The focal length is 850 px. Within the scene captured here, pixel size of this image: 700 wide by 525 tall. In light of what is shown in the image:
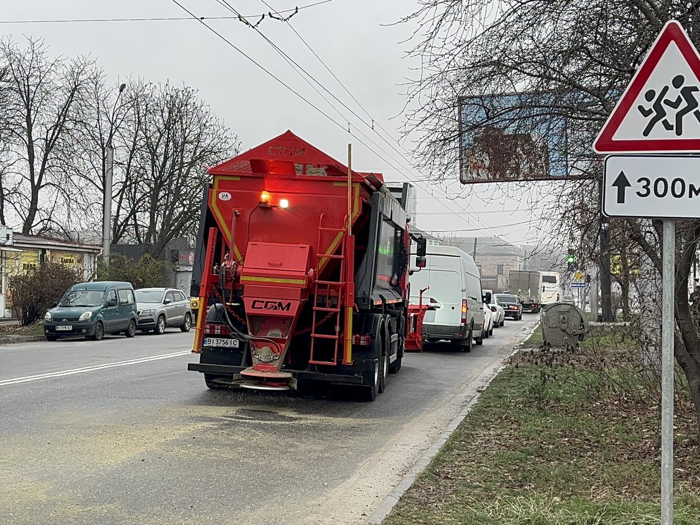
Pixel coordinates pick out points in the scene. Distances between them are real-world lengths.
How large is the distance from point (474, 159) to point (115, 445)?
4.59 m

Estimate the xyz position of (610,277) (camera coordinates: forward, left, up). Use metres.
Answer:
(11.06, -3.32, -0.19)

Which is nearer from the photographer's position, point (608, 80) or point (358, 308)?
point (608, 80)

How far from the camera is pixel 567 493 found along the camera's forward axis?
6.46 meters

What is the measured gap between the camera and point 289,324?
11.0 meters

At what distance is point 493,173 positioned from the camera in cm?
901

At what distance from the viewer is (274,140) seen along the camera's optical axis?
11323 mm

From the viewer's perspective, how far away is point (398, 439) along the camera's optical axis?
371 inches

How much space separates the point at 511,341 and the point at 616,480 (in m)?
22.0

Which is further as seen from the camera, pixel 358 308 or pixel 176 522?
pixel 358 308

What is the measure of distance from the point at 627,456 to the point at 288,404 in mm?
5127

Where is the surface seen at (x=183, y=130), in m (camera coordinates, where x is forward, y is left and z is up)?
(43.50, 8.61, 6.81)

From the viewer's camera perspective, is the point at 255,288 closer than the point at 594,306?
Yes

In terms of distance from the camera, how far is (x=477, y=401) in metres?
12.1

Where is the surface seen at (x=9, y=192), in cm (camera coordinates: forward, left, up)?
(4090, 1667, 342)

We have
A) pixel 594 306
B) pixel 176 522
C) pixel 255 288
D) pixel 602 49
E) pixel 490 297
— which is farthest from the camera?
pixel 594 306

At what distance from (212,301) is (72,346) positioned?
37.4 ft

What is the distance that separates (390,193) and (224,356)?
3.49m

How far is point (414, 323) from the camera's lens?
1869 centimetres

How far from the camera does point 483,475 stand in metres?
7.20

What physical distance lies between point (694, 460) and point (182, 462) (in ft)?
14.5

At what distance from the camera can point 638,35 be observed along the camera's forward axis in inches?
288

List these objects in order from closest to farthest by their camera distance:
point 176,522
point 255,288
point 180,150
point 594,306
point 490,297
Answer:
point 176,522 → point 255,288 → point 490,297 → point 594,306 → point 180,150
